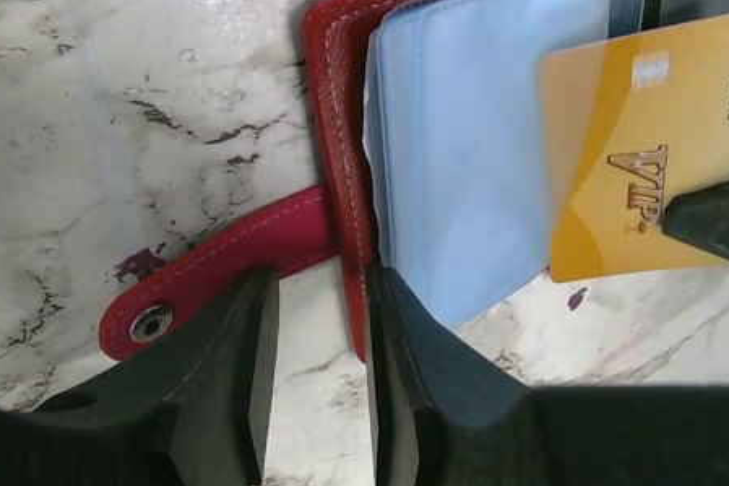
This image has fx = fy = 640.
<question>From the camera's view, does the gold card near (x=648, y=111) add to the count of things on the gripper's left side?</question>
<answer>no</answer>
<question>Which way should I slide the picture under the crop box to centre the gold card near (x=648, y=111), right or left?</question>
<answer>left</answer>
